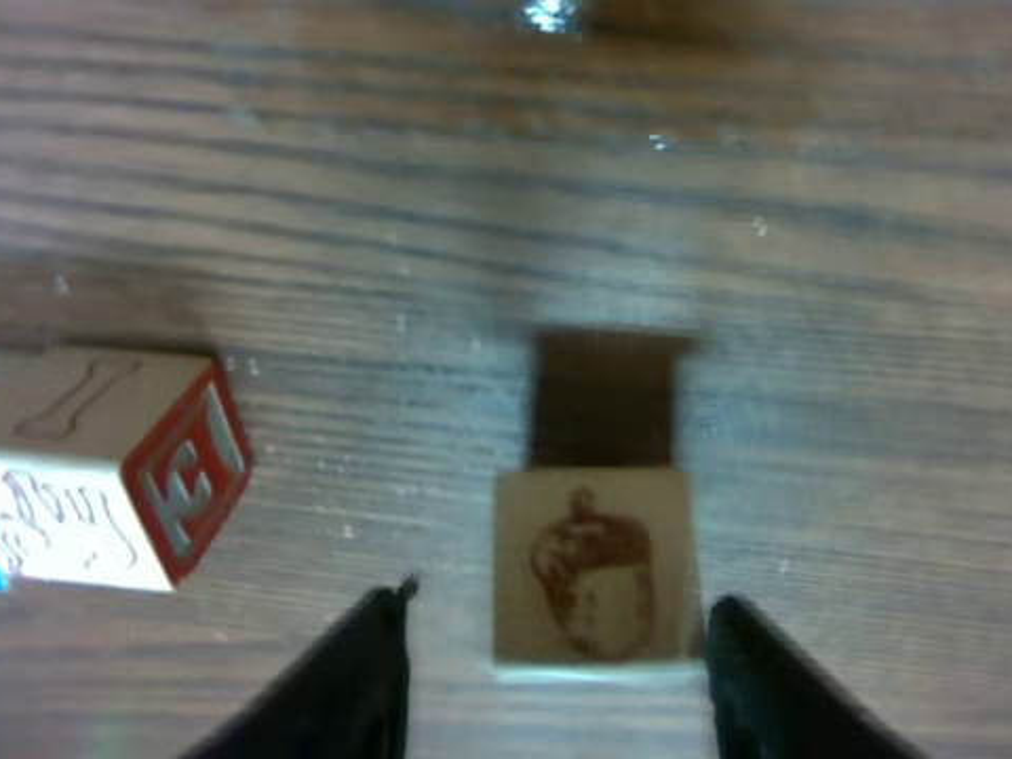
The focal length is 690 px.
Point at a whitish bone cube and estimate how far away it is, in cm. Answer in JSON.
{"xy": [91, 466], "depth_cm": 9.9}
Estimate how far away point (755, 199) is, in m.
0.097
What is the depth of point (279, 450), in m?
0.135
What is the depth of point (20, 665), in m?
0.196
